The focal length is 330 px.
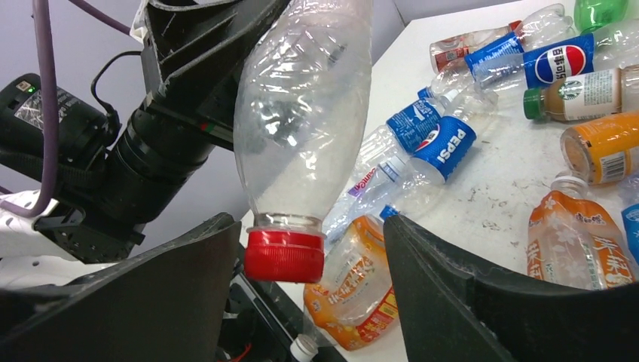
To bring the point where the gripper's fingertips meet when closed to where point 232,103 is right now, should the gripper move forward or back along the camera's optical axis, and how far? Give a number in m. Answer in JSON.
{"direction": "forward", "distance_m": 0.032}

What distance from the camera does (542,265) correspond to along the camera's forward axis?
0.962 feet

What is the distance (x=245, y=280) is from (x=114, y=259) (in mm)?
324

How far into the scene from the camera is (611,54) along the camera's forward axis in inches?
15.61

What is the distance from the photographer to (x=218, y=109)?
0.181 m

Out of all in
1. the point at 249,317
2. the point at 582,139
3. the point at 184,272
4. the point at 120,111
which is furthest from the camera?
the point at 120,111

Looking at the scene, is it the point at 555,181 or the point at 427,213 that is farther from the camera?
the point at 427,213

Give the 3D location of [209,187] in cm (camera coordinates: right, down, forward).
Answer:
(-23.4, 1.5, 70.7)

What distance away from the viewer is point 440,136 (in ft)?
1.450

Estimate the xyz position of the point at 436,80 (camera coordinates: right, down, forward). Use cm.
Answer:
(20.8, -17.5, 56.8)

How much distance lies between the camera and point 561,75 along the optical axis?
1.378 feet

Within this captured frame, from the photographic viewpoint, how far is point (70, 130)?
21.3 cm

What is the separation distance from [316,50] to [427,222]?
0.357m

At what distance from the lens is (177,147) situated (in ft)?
0.705

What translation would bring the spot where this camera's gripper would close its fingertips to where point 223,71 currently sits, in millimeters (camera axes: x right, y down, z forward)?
(-44, -73, 14)

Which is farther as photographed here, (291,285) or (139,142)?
(291,285)

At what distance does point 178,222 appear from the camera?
692 millimetres

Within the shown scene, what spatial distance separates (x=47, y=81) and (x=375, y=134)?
0.425 meters

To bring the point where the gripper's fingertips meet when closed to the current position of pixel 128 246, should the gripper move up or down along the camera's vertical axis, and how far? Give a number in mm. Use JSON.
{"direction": "down", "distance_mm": 36}

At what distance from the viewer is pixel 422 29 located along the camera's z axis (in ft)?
2.566

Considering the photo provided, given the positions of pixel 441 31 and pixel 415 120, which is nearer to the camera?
pixel 415 120

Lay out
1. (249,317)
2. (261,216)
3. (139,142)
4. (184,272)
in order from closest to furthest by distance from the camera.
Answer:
(184,272) < (261,216) < (139,142) < (249,317)

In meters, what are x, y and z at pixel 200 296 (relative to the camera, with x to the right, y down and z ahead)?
(-0.037, 0.037, 0.104)

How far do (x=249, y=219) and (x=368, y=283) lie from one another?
385mm

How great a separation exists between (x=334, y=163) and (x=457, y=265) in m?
0.059

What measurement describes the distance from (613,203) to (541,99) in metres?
0.149

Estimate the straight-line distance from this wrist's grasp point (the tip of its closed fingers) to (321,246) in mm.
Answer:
24
